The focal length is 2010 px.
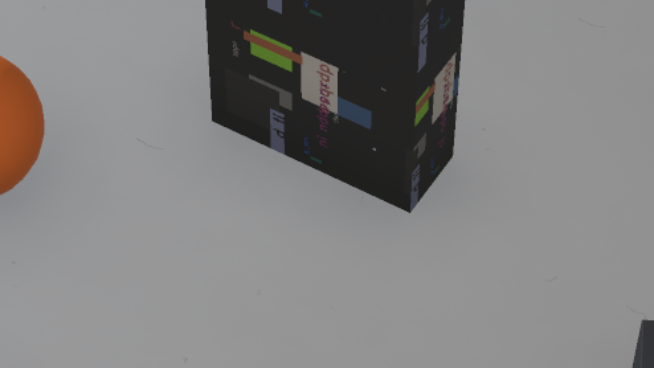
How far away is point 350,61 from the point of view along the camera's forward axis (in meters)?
0.760

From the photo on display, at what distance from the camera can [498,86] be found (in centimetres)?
85.2

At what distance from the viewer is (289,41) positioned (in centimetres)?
77.2

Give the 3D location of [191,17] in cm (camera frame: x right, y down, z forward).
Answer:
(-5.9, -7.3, 87.8)

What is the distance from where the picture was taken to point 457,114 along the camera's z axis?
84.1 centimetres

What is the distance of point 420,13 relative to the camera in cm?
72.0

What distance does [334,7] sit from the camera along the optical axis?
0.744 meters

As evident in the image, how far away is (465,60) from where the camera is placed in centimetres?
86.2

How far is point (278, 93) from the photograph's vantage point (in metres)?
0.799

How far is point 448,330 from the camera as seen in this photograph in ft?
2.524

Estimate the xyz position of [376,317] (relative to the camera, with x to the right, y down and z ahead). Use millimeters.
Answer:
(19, 51, 773)
